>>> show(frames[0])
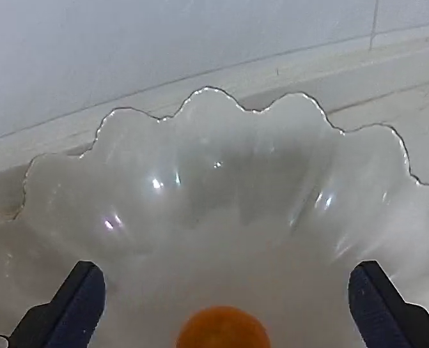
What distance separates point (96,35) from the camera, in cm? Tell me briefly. Roughly 23.9 cm from the viewpoint.
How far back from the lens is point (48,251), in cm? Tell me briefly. Depth: 22.7 cm.
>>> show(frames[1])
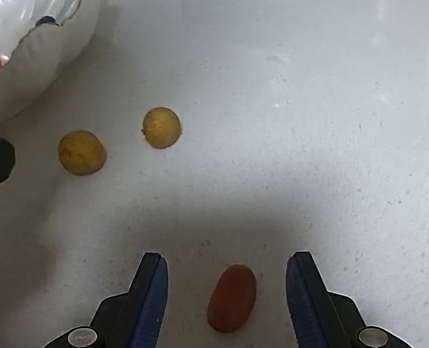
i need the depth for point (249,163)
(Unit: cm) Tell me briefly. It's roughly 21.0 cm from the lens.
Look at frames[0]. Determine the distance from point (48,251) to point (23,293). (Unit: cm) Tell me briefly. Looks like 3.2 cm.
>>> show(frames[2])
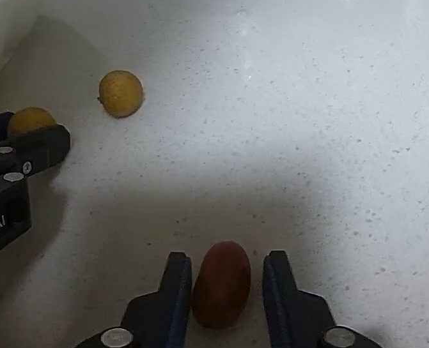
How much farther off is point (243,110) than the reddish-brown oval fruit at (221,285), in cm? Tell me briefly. Just about 6.3 cm.
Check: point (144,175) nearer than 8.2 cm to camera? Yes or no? No
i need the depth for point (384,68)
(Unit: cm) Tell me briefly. It's 18.2 cm away.
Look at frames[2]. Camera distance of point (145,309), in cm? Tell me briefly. Maybe 9.0 cm.
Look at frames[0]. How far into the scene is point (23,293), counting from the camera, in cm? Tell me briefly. It's 20.7 cm away.
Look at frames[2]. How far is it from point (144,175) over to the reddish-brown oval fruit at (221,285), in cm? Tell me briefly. My estimate is 6.8 cm.
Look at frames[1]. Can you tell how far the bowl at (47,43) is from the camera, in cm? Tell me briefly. I'd say 22.8 cm.
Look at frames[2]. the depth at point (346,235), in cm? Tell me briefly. 13.3 cm from the camera.
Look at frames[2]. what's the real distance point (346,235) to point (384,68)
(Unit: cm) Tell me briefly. approx 9.9 cm
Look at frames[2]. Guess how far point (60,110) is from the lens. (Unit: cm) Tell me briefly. About 20.6 cm.
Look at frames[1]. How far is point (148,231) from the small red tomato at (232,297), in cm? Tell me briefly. My estimate is 6.1 cm.
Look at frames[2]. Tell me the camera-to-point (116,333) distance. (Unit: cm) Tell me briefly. 7.9 cm, roughly.
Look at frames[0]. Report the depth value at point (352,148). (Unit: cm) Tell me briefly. It's 23.5 cm away.
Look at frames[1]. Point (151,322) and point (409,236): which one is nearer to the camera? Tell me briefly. point (151,322)
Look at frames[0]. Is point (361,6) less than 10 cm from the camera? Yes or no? No
